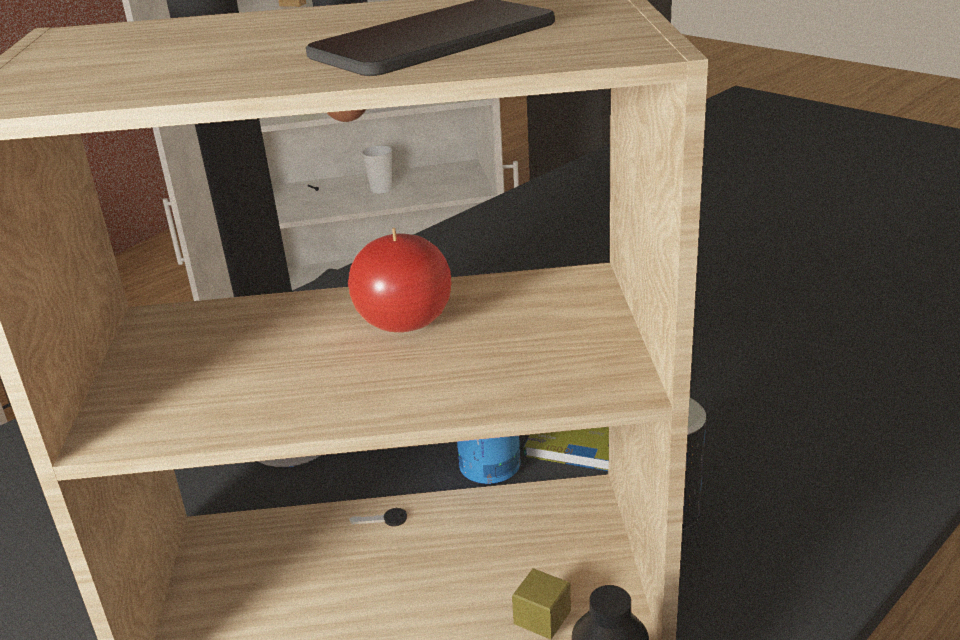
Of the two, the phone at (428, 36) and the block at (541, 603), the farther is the block.
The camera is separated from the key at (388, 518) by 957 millimetres.
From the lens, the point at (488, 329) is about 790 millimetres away.
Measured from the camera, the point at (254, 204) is 924 millimetres away.
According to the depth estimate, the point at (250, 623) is 856 millimetres from the camera.
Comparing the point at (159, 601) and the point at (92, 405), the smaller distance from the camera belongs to the point at (92, 405).
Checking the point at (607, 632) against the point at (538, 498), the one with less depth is the point at (607, 632).
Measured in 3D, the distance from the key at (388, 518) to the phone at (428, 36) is 507 millimetres.
